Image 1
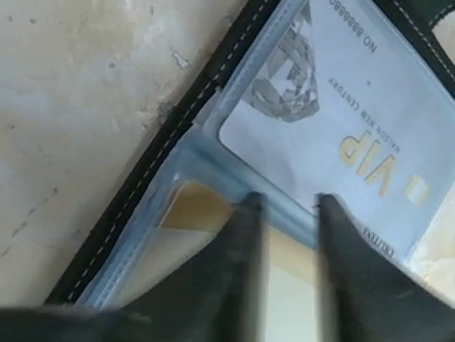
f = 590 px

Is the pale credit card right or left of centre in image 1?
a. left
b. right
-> b. right
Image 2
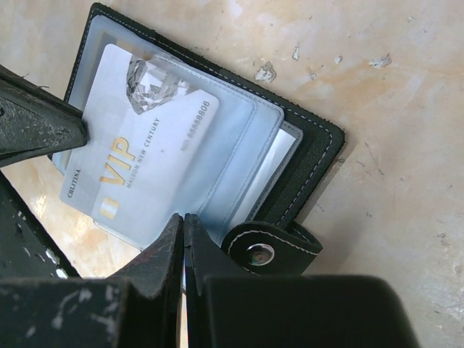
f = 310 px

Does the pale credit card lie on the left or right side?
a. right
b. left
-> b. left
